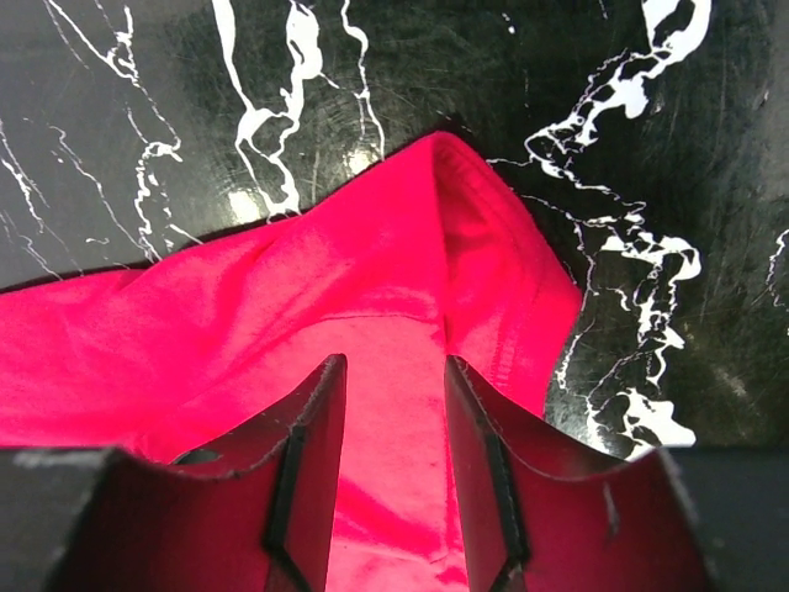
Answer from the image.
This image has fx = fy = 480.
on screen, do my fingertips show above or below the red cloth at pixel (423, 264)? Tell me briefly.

In the picture, the fingertips are below the red cloth at pixel (423, 264).

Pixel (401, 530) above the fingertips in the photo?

No.

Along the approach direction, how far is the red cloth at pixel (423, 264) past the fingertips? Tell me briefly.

The red cloth at pixel (423, 264) is 0.04 m ahead.

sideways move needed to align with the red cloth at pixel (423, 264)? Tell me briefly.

Looks like 0.01 m to the right.

